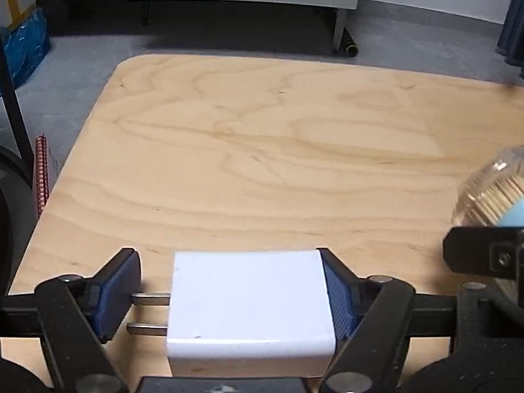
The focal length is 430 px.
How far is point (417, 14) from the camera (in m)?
1.472
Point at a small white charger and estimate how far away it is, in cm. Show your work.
Location: (245, 313)
Endpoints: (169, 316), (331, 313)
Size in pixels = sqrt((331 - 169)^2 + (316 - 313)^2) = 162 px
True size: about 4.7 cm
Depth = focal length * true size / size in pixels = 430 * 4.7 / 162 = 12.5 cm
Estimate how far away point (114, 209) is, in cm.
20.8
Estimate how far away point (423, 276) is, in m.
0.180
